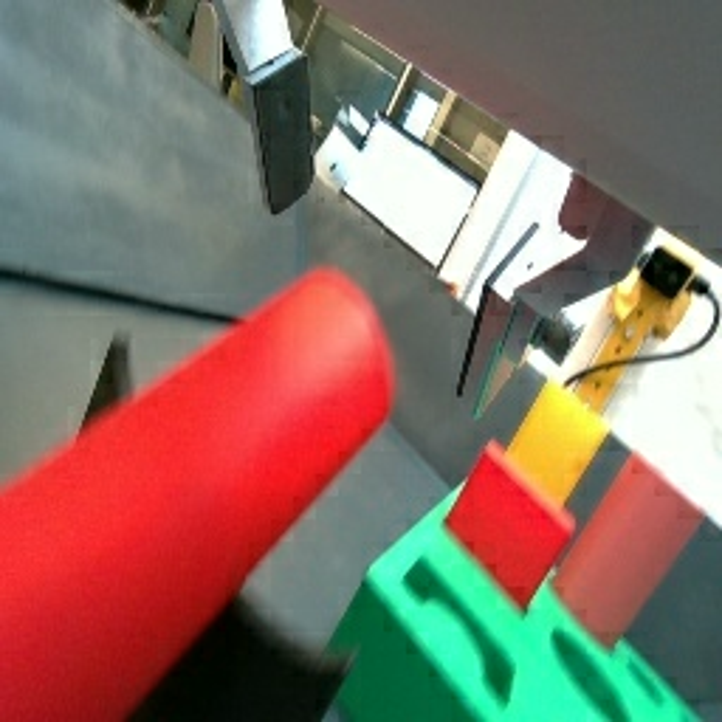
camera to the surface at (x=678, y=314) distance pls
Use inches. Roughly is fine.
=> 20
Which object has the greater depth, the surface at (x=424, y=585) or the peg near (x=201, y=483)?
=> surface at (x=424, y=585)
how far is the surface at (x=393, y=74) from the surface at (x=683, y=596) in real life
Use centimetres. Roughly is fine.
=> 509
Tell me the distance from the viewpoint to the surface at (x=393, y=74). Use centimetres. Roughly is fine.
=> 484
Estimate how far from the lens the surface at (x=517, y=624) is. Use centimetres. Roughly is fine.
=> 26
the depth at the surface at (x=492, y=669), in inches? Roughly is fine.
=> 9
